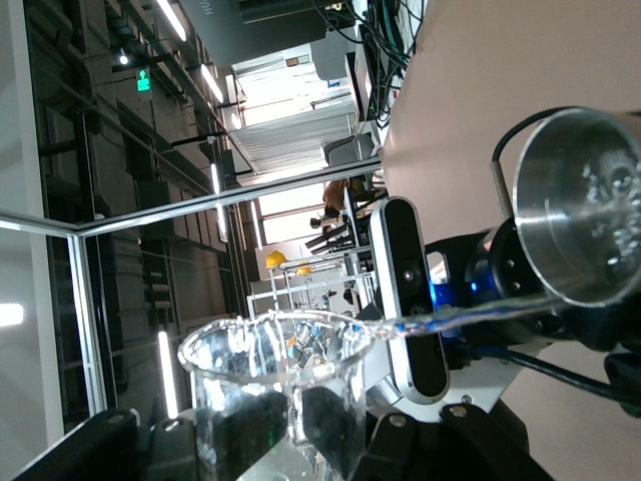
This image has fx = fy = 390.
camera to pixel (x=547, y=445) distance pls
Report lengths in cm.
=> It's 53.6 cm away.
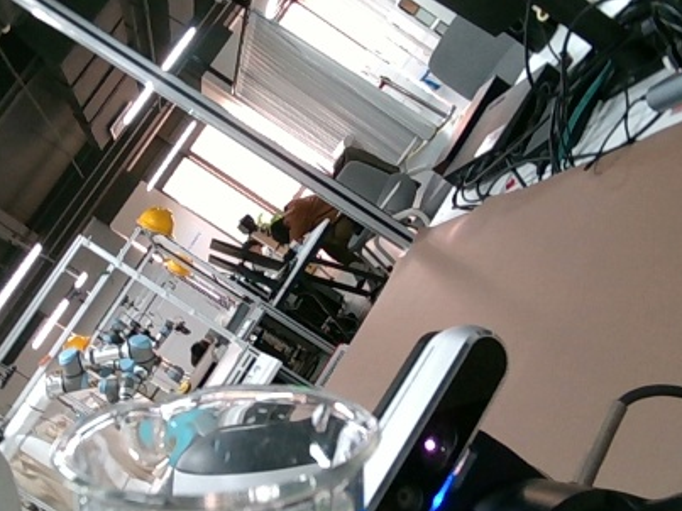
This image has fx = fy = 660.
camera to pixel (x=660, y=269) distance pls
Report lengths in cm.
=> It's 54.9 cm away.
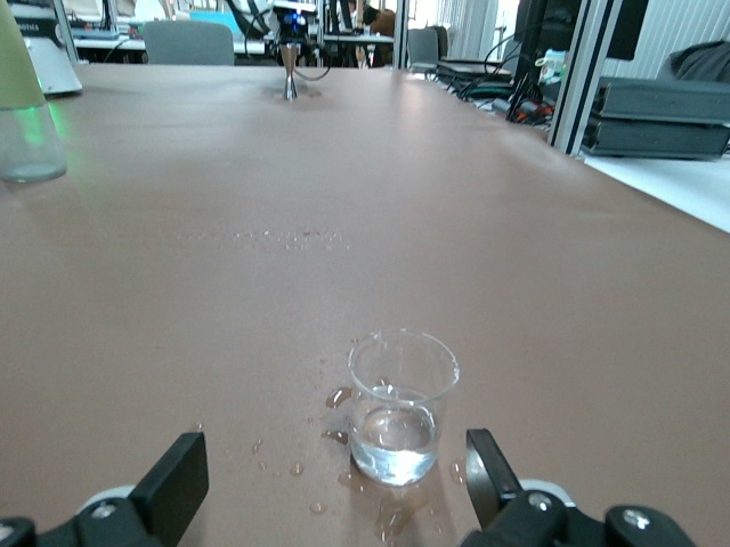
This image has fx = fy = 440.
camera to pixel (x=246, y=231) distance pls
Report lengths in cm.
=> It's 44.0 cm away.
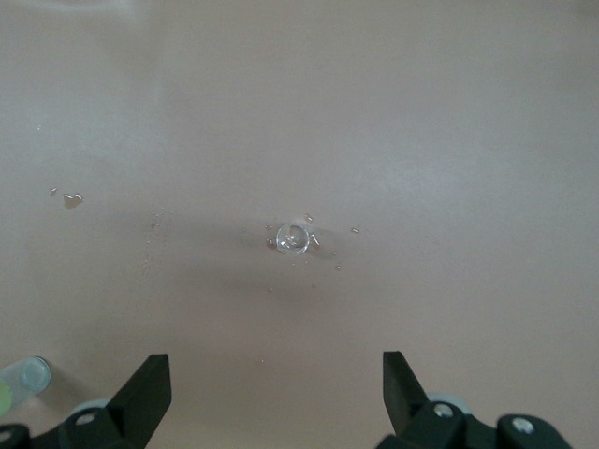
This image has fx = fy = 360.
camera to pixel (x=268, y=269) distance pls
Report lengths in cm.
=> It's 62.8 cm away.
